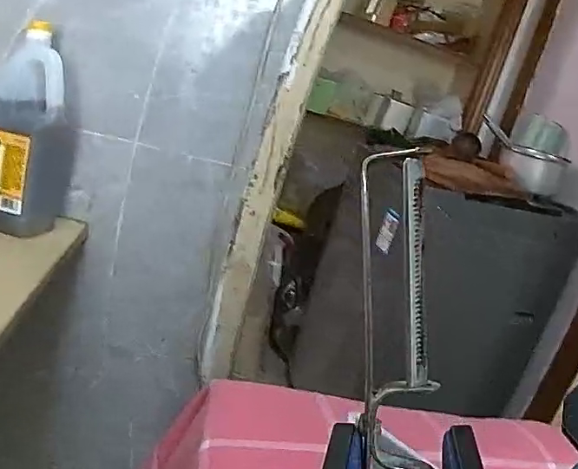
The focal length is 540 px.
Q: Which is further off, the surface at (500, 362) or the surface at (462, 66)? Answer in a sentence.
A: Of the surface at (500, 362) and the surface at (462, 66), the more remote from the camera is the surface at (462, 66).
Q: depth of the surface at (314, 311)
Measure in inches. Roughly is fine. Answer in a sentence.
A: The distance from the camera to the surface at (314, 311) comes out to 64 inches.
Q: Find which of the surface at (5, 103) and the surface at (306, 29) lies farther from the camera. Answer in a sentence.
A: Between the surface at (5, 103) and the surface at (306, 29), the one lying at greater depth is the surface at (306, 29).
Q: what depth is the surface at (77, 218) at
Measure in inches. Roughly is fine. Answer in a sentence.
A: From where the picture was taken, the surface at (77, 218) is about 28 inches away.
